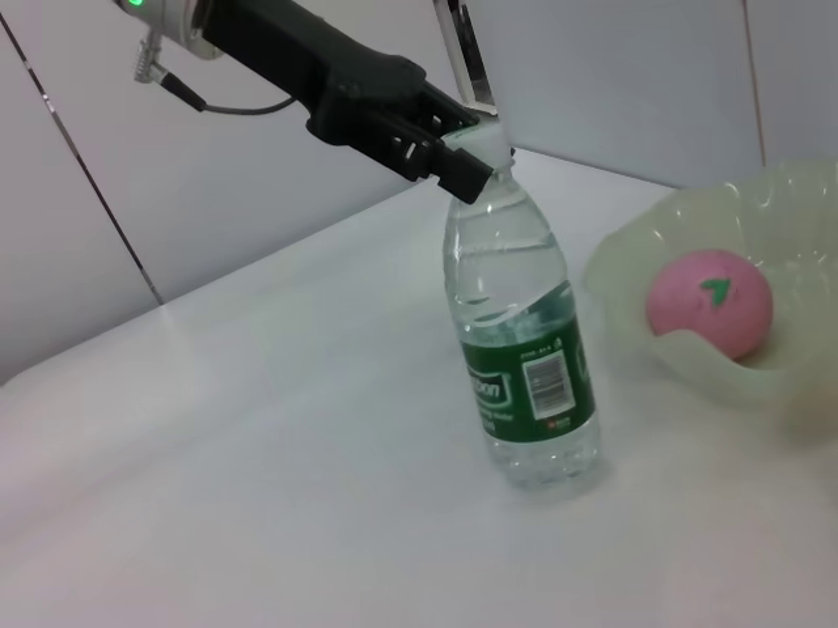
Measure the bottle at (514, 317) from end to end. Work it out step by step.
Real span ≈ 18.7 cm
Endpoints: (472, 128), (552, 482)
Span in pixels = √((552 - 472)² + (482 - 128)²) = 363 px
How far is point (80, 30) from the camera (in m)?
0.733
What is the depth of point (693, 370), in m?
0.438
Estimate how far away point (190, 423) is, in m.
0.605
